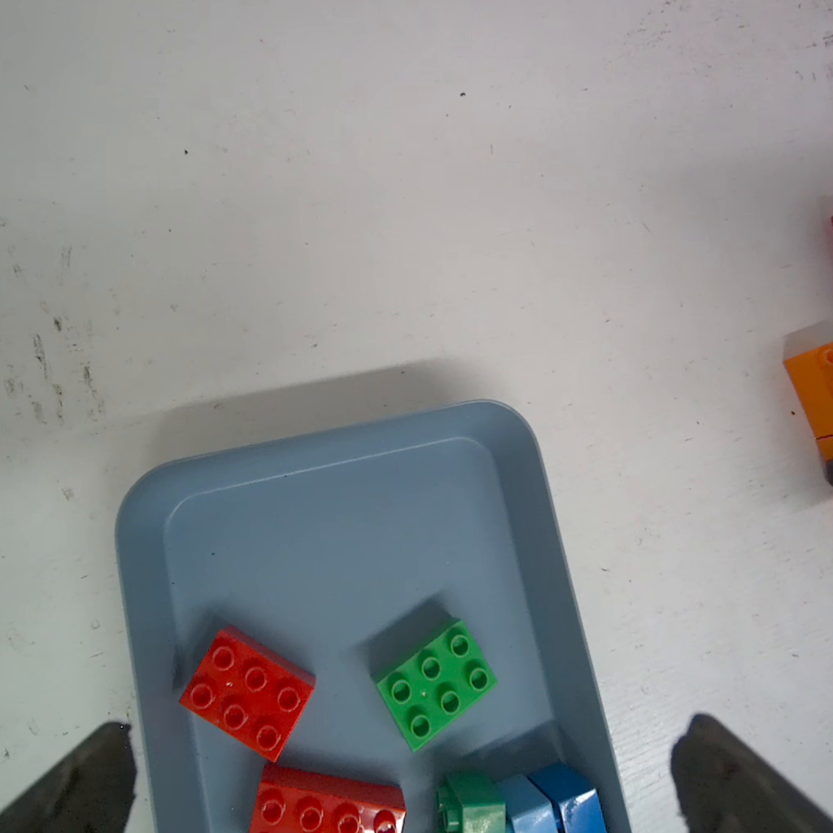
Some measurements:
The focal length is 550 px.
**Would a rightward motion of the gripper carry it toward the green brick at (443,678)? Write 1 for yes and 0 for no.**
1

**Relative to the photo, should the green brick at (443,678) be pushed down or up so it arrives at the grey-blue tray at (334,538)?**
Up.

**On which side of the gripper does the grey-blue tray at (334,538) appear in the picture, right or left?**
Left.

